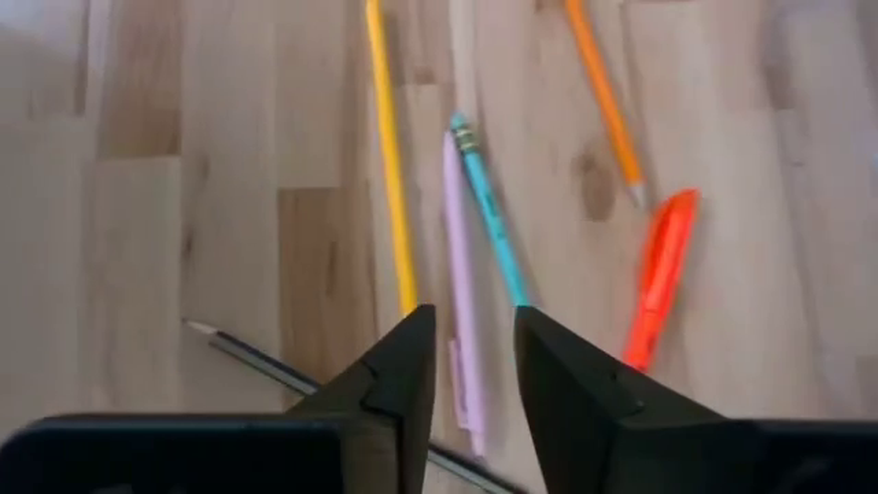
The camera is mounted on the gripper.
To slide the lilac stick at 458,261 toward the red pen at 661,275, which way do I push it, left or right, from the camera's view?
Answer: Right.
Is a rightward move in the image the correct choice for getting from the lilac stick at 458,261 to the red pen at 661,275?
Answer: Yes.
